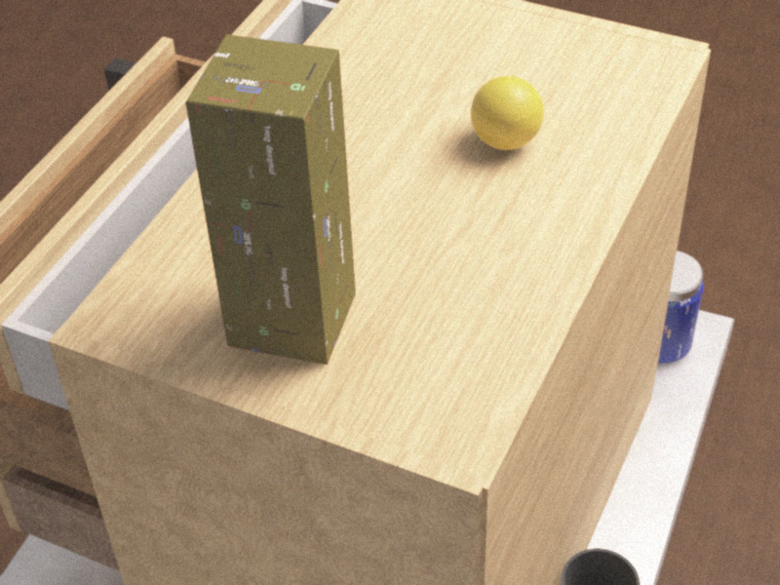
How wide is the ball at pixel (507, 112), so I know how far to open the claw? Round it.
To fit around the ball at pixel (507, 112), the fingers should spread 5 cm.
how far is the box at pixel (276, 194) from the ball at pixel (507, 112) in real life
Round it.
The segment joining the ball at pixel (507, 112) and the box at pixel (276, 194) has a length of 27 cm.
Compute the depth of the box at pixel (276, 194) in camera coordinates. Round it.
From where the picture was taken, the box at pixel (276, 194) is about 80 cm away.
